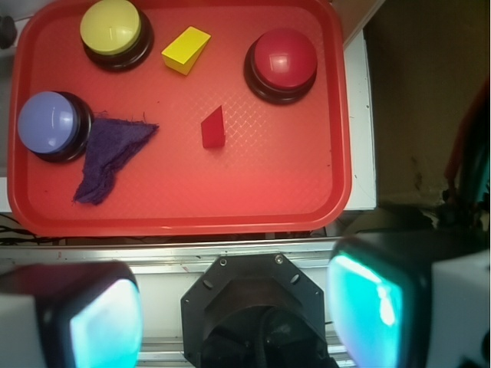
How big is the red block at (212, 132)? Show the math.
Physical size ~ 3.6 cm
Opposite edges: (211, 113), (214, 147)
Apparent size = sqrt((214 - 211)**2 + (147 - 113)**2) = 34 px
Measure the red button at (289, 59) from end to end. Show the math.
Physical size ~ 6.6 cm
Opposite edges: (254, 59), (316, 59)
Apparent size = 316 - 254 = 62 px
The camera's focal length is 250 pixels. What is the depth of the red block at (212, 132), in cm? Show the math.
Depth = focal length * physical size / apparent size = 250 * 3.6 / 34 = 26.5 cm
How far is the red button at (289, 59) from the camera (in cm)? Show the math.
Depth = focal length * physical size / apparent size = 250 * 6.6 / 62 = 26.6 cm
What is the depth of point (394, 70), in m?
0.285
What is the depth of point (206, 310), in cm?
23.1
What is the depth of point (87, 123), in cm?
26.6
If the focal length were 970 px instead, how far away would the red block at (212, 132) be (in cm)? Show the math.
Depth = focal length * physical size / apparent size = 970 * 3.6 / 34 = 102.7 cm
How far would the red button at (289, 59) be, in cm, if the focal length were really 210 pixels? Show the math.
Depth = focal length * physical size / apparent size = 210 * 6.6 / 62 = 22.4 cm
